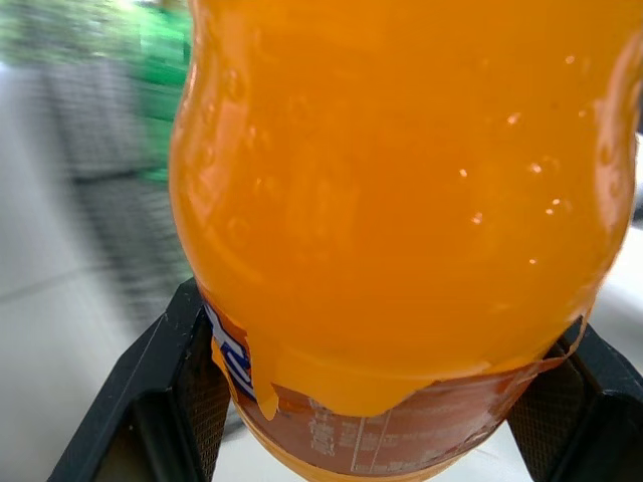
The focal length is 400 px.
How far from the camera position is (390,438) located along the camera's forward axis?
0.060m

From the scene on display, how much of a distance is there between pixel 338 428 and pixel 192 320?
30 mm

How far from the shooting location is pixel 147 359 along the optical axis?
0.063 meters

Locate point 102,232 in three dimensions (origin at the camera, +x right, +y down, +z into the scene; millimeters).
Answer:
(-170, -8, 308)

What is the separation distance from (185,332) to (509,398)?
0.055m

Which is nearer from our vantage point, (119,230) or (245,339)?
(245,339)

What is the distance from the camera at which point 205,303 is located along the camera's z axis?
0.062 m

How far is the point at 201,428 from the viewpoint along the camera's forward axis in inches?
2.68

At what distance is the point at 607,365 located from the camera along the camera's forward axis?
0.202 ft

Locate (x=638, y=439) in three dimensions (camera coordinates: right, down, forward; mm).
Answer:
(45, 28, 56)

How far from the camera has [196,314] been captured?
70mm

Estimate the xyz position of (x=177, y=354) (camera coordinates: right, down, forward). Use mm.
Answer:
(-23, 18, 64)

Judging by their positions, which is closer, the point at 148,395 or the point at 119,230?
the point at 148,395

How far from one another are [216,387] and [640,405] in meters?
0.068

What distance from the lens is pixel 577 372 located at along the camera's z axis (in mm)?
62

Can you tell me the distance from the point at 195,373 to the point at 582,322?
0.216ft

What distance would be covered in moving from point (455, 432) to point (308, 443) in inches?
0.93

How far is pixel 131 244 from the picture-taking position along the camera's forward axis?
0.993 ft

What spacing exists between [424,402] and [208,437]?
4.0 centimetres

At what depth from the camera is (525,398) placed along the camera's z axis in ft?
0.241
